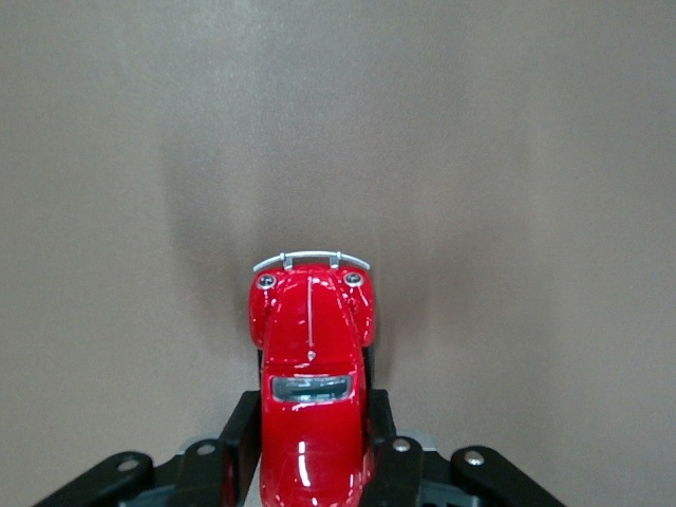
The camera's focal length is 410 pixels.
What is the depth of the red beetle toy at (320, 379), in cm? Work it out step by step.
Real size ≈ 3.7 cm
Endpoints: (261, 379), (369, 379)
Apparent size = 369 − 261 = 108 px
Distance from the camera = focal length × real size / apparent size = 410 × 3.7 / 108 = 14.0 cm
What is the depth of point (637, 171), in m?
0.159
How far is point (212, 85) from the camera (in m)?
0.151
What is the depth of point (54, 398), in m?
0.164
